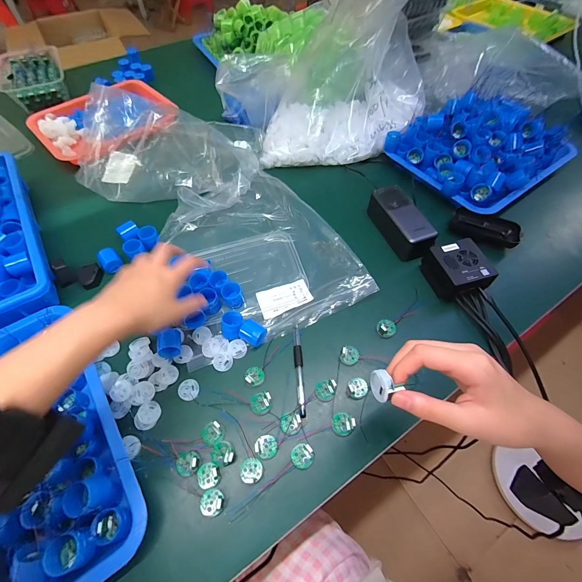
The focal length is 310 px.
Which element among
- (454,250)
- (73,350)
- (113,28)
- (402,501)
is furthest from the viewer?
(113,28)

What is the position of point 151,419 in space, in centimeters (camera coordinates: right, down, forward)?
(-17.0, 15.7, 37.8)

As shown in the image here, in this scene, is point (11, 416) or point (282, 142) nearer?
point (11, 416)

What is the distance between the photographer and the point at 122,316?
0.906ft

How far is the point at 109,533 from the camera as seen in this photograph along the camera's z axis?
31.5 cm

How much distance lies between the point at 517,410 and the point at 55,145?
0.883 m

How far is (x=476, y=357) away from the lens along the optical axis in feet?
0.758

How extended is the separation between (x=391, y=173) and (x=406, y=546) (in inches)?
42.32

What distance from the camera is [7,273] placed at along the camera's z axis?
0.449m

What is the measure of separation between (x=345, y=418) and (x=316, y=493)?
87 mm

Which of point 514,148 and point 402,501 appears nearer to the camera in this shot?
point 514,148

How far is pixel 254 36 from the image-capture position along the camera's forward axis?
0.836 metres

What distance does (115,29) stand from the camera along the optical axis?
6.851ft

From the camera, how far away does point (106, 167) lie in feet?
2.052

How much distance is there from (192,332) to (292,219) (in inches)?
10.23

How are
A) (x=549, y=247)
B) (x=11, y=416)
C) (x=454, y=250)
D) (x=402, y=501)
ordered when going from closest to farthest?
(x=11, y=416)
(x=454, y=250)
(x=549, y=247)
(x=402, y=501)

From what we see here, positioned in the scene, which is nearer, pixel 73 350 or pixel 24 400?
pixel 24 400

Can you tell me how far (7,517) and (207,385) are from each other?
8.41 inches

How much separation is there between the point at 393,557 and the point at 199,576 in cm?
90.9

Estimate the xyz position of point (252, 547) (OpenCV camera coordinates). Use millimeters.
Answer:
(-41, 274, 330)

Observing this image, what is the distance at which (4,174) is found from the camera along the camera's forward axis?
56.2 centimetres

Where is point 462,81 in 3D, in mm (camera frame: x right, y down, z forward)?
(379, -462, 683)

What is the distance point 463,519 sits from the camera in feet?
3.024
